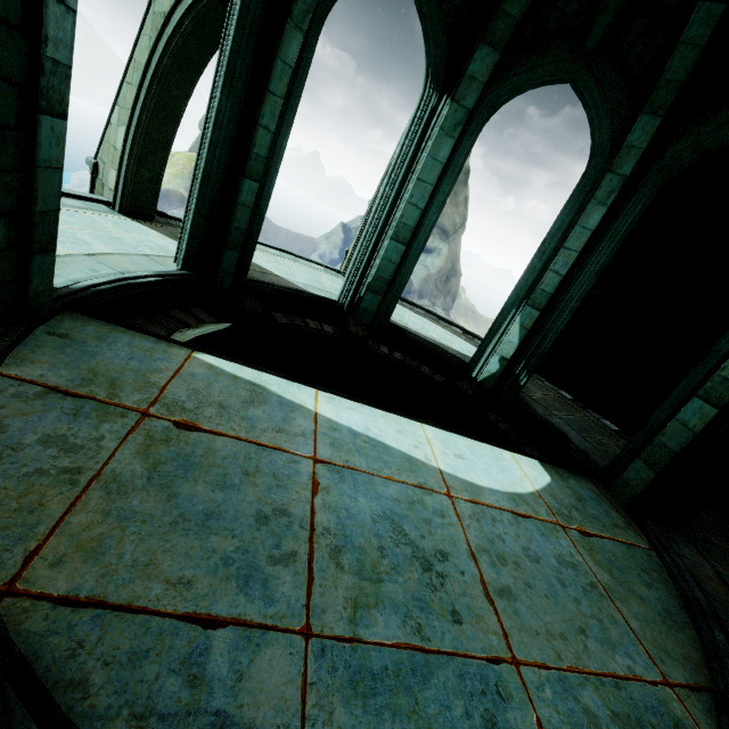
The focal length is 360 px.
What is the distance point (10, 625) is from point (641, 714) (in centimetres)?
416

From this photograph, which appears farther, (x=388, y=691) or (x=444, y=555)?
(x=444, y=555)

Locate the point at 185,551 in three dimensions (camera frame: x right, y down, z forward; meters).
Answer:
(-1.18, 1.23, 2.40)

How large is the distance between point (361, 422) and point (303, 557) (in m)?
2.14

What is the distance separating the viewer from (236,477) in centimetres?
309

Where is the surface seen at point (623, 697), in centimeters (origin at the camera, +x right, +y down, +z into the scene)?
(200, 257, 281)

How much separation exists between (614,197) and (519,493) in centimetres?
549

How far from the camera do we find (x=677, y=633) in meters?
3.69

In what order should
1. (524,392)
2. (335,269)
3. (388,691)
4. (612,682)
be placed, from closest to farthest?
(388,691) → (612,682) → (524,392) → (335,269)

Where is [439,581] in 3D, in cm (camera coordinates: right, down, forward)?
(62, 181, 304)

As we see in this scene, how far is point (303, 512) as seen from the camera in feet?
10.1

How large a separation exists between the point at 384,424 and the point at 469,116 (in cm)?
606

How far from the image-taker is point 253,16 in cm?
498

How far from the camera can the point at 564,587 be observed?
3.60 metres

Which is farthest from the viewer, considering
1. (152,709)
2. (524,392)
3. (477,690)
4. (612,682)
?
(524,392)

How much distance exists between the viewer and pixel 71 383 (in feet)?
10.6

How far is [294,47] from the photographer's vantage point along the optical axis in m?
5.28

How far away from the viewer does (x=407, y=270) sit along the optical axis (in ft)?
27.1

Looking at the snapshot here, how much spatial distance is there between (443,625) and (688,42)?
817cm

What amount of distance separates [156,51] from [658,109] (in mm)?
8452

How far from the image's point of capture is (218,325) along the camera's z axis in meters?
6.26

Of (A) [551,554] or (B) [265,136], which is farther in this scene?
(B) [265,136]

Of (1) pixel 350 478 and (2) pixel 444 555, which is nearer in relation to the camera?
(2) pixel 444 555
